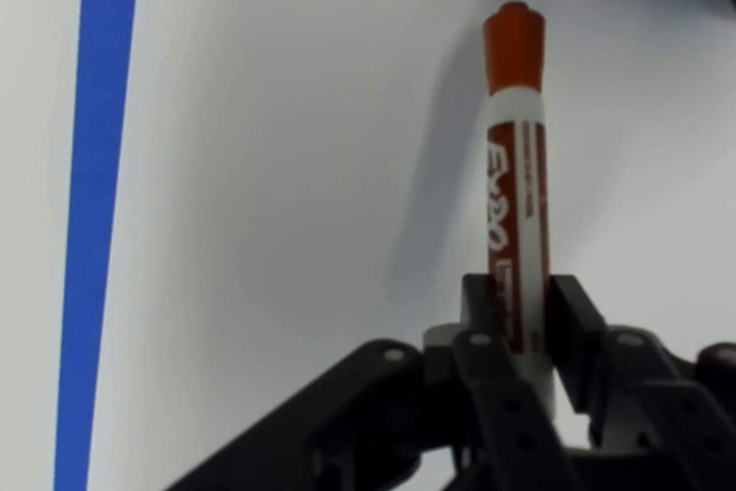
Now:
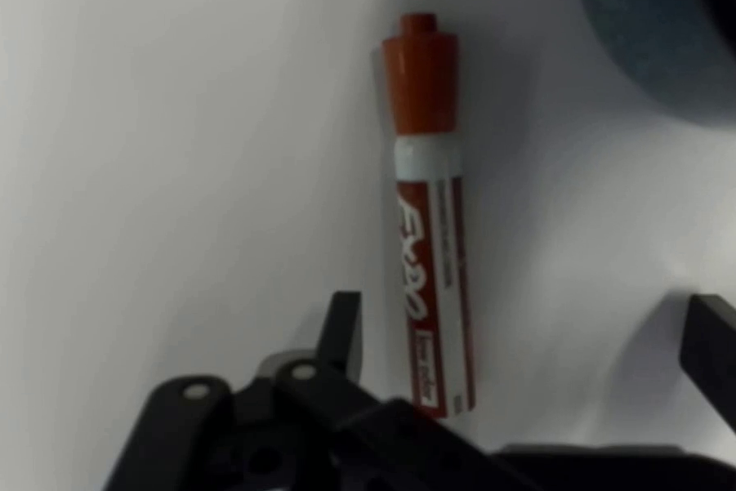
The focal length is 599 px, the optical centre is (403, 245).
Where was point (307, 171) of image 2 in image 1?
[424, 114]
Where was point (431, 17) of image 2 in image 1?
[523, 5]
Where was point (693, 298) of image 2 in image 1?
moved
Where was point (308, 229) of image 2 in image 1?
[424, 156]
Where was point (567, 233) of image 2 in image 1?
[618, 159]
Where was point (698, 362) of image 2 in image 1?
on the gripper
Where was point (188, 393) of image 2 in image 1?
on the gripper
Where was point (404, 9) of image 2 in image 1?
out of view
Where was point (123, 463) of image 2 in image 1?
on the gripper
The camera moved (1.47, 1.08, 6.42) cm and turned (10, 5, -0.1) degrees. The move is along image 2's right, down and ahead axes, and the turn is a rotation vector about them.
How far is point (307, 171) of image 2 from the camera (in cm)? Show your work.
Match in image 1: (424, 114)
Lens distortion: small
With the camera's turn undone = (424, 114) rotated by (-10, -5, 0.1) degrees = (372, 221)
Shift in x = 372 − 307 = 65 px
Pixels from centre = 372 − 403 = -31 px
Depth = (focal length × move right − pixels from centre × move ahead) ÷ shift = (599 × 1.47 − (-31) × 6.42) ÷ 65 = (880.53 − (-199.02)) ÷ 65 = 1079.55 ÷ 65 = 16.6 cm
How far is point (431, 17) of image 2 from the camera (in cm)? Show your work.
Match in image 1: (523, 5)
Lens distortion: small
With the camera's turn undone = (523, 5) rotated by (-10, -5, 0.1) degrees = (465, 122)
Shift in y = 122 − 17 = 105 px
Pixels from centre = 122 − 245 = -123 px
Depth = (focal length × move down − pixels from centre × move ahead) ÷ shift = (599 × 1.08 − (-123) × 6.42) ÷ 105 = (646.92 − (-789.66)) ÷ 105 = 1436.58 ÷ 105 = 13.7 cm
